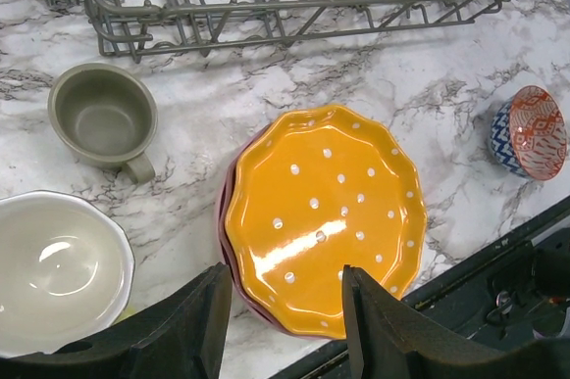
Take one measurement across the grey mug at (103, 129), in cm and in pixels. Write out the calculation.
Real size: about 6.9 cm
Edge pixels: (89, 164), (127, 73)
Apparent size = sqrt((127 - 89)^2 + (164 - 73)^2) = 99 px
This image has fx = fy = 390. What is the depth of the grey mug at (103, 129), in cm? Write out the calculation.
Distance = focal length * real size / apparent size = 390 * 6.9 / 99 = 27.2 cm
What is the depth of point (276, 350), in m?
0.36
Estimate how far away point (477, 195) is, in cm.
49.6
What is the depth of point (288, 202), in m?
0.32
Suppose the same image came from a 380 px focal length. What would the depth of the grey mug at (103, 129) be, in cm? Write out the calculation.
Distance = focal length * real size / apparent size = 380 * 6.9 / 99 = 26.5 cm
